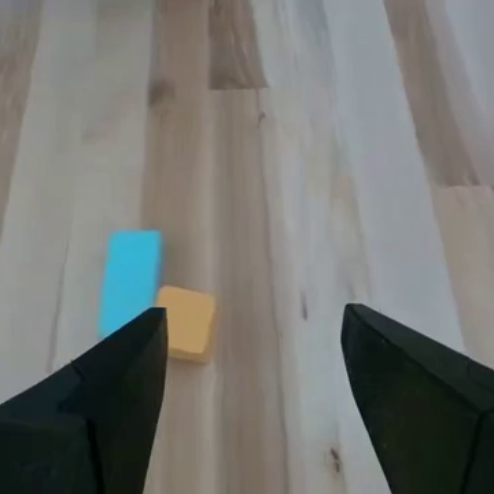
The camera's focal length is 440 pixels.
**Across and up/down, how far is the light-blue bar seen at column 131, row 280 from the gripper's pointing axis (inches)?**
2.2in left, 1.7in down

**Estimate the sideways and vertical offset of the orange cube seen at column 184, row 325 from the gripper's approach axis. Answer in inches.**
1.0in left, 2.1in down

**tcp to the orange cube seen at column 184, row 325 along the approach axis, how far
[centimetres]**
about 9.0cm

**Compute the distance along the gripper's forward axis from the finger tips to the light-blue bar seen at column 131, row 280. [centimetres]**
about 12.1cm

